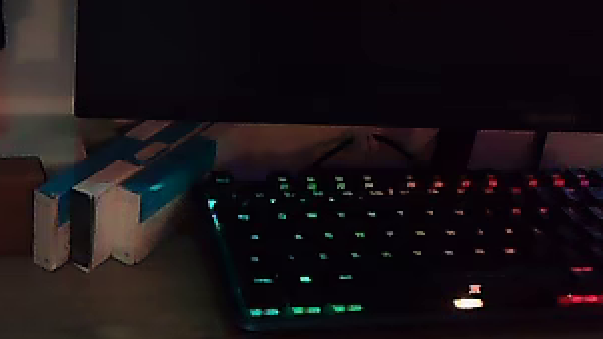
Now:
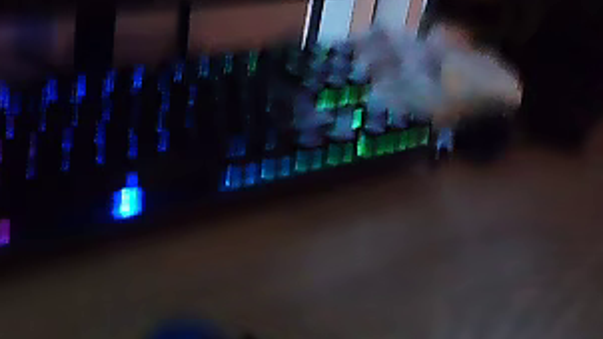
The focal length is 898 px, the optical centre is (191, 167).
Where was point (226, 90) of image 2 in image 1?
[579, 205]
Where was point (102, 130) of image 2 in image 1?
[455, 226]
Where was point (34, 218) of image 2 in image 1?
[386, 295]
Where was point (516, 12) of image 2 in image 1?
out of view
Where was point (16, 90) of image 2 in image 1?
[382, 176]
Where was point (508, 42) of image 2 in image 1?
out of view
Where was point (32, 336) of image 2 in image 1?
out of view
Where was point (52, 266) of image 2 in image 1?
out of view
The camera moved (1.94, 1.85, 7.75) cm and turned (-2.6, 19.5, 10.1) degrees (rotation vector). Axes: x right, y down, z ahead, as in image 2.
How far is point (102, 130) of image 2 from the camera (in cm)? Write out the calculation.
In image 1: (455, 226)
Lens distortion: small
Without the rotation = (455, 226) rotated by (2.6, -19.5, -10.1) degrees = (146, 165)
Shift in x = 146 − 102 = 44 px
Pixels from centre = 146 − 191 = -45 px
Depth = (focal length × move right − pixels from centre × move ahead) ÷ shift = (898 × 1.94 − (-45) × 7.75) ÷ 44 = (1742.12 − (-348.75)) ÷ 44 = 2090.87 ÷ 44 = 47.5 cm
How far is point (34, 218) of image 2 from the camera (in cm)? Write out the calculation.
In image 1: (386, 295)
Lens distortion: small
Without the rotation = (386, 295) rotated by (2.6, -19.5, -10.1) degrees = (94, 243)
Shift in x = 94 − 34 = 60 px
Pixels from centre = 94 − 191 = -97 px
Depth = (focal length × move right − pixels from centre × move ahead) ÷ shift = (898 × 1.94 − (-97) × 7.75) ÷ 60 = (1742.12 − (-751.75)) ÷ 60 = 2493.87 ÷ 60 = 41.6 cm
